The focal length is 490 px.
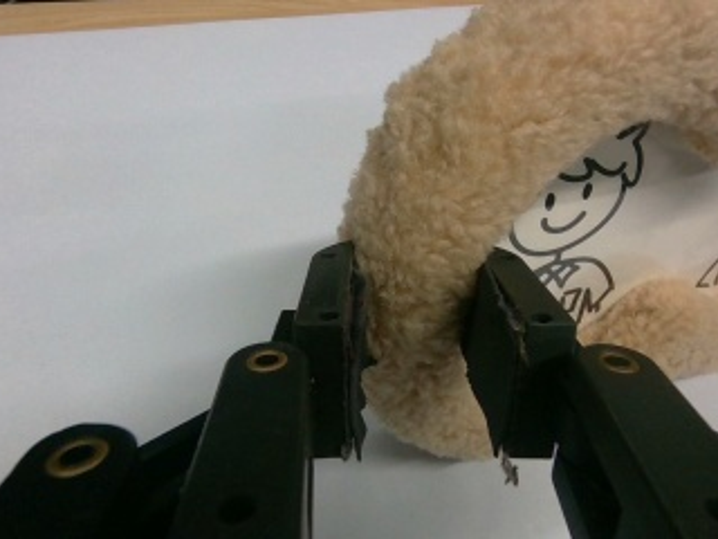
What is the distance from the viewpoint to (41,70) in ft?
0.87

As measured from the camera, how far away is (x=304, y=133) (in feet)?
0.82

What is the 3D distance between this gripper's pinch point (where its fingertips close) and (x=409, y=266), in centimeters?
1.6

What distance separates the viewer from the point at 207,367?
162 mm

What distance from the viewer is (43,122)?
0.779ft

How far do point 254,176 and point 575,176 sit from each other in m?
0.15

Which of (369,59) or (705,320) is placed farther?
(369,59)

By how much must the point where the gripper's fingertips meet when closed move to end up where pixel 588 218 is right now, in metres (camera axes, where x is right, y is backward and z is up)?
(0.045, -0.008, 0.015)

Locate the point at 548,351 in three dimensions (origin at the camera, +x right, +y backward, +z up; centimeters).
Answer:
(2.9, -7.5, -1.3)

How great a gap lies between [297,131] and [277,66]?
0.07m

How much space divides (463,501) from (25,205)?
201 mm

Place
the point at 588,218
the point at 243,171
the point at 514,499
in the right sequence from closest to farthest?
1. the point at 588,218
2. the point at 514,499
3. the point at 243,171

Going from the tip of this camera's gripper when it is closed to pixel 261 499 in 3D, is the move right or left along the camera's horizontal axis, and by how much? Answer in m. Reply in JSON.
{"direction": "left", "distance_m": 0.022}

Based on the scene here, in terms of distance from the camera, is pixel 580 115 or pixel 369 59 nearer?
pixel 580 115

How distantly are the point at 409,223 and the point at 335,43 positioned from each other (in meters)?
0.27

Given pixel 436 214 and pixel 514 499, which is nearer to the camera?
pixel 436 214

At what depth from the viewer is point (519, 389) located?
7.7 centimetres

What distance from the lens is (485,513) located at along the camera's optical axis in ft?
0.46

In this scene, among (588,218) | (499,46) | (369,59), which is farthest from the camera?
(369,59)

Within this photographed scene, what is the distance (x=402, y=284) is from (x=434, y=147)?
2.7cm

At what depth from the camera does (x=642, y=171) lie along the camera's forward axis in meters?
0.11

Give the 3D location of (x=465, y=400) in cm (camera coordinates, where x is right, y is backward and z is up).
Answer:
(2.6, -11.7, -3.2)

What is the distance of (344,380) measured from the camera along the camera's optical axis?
7.8cm

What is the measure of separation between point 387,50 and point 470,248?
0.26 metres

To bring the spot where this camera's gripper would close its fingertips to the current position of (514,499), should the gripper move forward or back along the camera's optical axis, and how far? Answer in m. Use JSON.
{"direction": "forward", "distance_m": 0.032}

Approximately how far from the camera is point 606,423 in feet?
0.20

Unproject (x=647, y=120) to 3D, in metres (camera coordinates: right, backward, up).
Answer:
(0.055, -0.091, 0.028)
